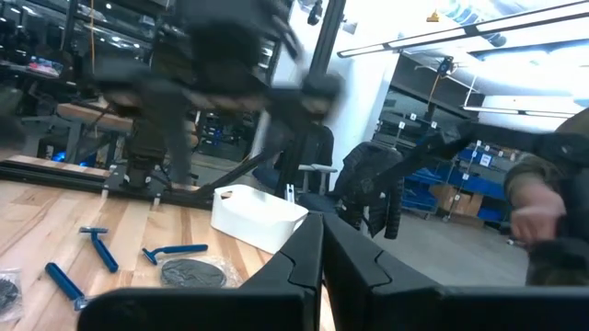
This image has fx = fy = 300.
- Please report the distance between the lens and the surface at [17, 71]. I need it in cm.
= 334.5
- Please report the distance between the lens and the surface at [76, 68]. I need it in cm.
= 344.6
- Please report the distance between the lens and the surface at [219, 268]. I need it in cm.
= 50.8
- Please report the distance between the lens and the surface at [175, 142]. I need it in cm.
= 21.9
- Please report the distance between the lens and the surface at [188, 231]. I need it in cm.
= 60.6
